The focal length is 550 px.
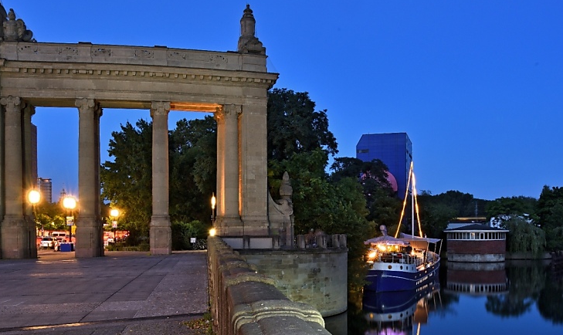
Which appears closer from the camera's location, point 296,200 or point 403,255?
point 296,200

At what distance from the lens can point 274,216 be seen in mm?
39275

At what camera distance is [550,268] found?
253 feet

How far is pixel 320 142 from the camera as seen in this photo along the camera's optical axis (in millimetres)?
54177

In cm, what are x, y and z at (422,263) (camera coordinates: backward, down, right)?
(-5529, 964, 1417)

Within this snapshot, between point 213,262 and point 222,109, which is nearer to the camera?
point 213,262

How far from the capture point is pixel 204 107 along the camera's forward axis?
3949cm

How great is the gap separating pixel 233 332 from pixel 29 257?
35.2 metres

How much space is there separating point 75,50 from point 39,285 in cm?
2260

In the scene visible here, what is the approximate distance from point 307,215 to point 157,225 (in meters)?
11.7

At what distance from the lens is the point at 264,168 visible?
127ft

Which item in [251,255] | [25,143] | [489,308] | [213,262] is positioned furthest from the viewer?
[489,308]

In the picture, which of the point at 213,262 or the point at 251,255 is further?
the point at 251,255

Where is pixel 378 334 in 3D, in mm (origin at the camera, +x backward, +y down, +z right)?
(-38014, 11504, 6698)

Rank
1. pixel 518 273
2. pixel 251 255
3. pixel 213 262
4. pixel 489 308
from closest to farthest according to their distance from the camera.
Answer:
pixel 213 262, pixel 251 255, pixel 489 308, pixel 518 273

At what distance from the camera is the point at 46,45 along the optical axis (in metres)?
35.4

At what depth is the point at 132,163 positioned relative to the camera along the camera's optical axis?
52328mm

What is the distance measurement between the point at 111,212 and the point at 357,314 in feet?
81.0

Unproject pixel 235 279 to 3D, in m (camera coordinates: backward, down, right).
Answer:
(-6.28, 1.28, -0.52)

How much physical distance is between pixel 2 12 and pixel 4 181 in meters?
11.2

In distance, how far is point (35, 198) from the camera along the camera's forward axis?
99.3 feet

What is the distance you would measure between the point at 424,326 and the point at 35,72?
107ft

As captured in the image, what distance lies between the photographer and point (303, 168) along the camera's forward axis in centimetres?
4218
